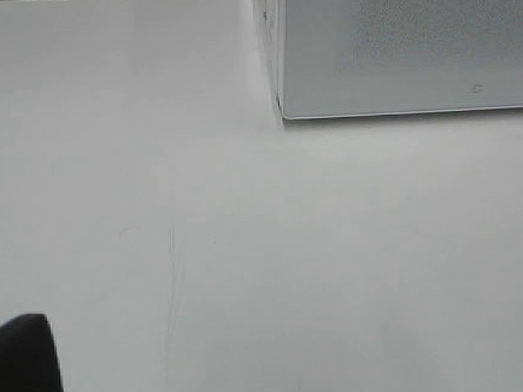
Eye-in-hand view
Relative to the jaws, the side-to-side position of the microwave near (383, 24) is 72 mm right.
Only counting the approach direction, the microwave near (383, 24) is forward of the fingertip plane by 391 mm.
